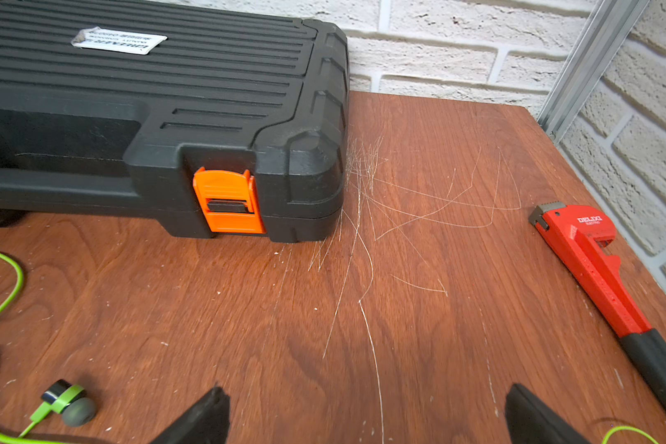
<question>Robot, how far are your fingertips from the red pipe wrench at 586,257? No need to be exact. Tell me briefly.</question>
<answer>About 23 centimetres from the red pipe wrench at 586,257.</answer>
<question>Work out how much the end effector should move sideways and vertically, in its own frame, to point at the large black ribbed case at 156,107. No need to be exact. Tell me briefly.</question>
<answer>You'd move 13 centimetres left and 8 centimetres up.</answer>
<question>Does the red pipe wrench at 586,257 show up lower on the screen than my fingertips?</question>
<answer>No.</answer>
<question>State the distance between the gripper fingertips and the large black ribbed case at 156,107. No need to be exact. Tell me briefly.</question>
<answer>20 centimetres in a straight line.</answer>
